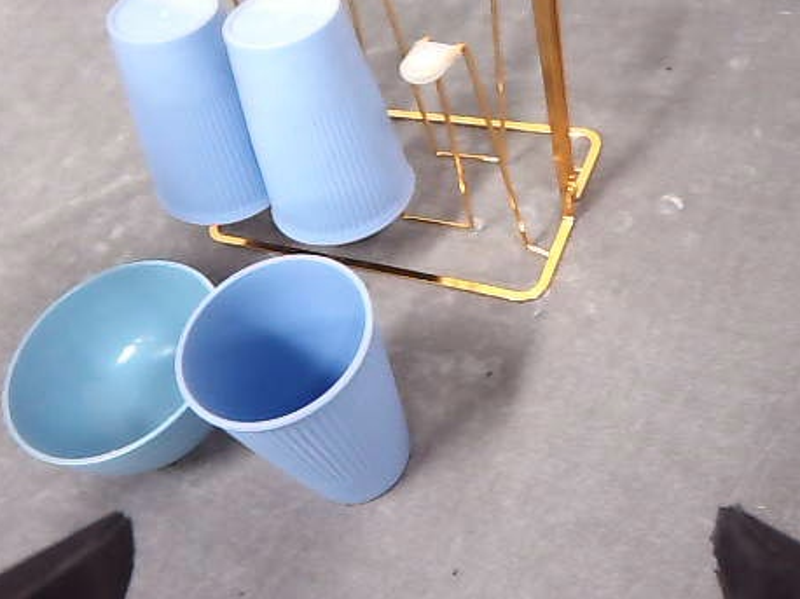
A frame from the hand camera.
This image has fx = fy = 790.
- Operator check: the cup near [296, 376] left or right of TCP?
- Left
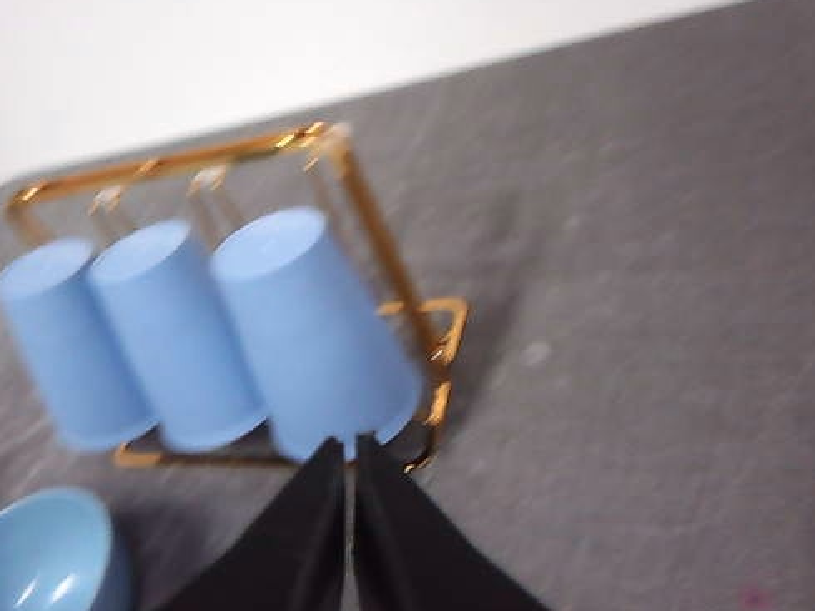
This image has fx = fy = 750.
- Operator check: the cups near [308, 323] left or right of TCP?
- Left
